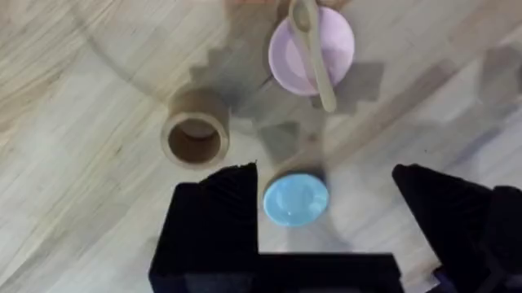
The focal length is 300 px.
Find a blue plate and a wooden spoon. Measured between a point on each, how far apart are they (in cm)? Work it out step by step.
Blue plate: at (296, 194), depth ~ 35.9 cm
Wooden spoon: at (305, 20), depth ~ 25.7 cm
Difference across the image ~ 16.7 cm
Depth difference = 35.9 - 25.7 = 10.2 cm
Total distance = sqrt(difference across the image**2 + depth difference**2) = sqrt(16.7**2 + 10.2**2) = 19.6 cm
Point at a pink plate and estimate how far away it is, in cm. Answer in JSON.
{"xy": [290, 67], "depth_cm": 28.2}
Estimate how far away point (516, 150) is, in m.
0.37
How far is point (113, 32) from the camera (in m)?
0.26
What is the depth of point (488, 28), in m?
0.29
